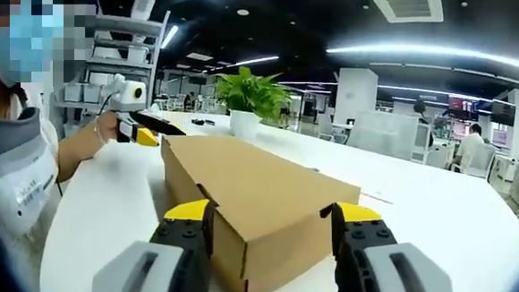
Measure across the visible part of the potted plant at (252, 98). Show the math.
Physical size ≈ 27.3 cm
Edges: (228, 109), (282, 86)
Size in the image = √((282 - 228)² + (109 - 86)²) = 59 px
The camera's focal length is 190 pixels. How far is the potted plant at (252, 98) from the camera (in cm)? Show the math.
Depth = focal length · physical size / size in the image = 190 · 27.3 / 59 = 87.9 cm
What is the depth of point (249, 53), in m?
5.24
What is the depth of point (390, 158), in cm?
77.4
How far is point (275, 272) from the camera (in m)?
0.11
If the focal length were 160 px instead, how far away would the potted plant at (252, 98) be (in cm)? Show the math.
Depth = focal length · physical size / size in the image = 160 · 27.3 / 59 = 74.0 cm
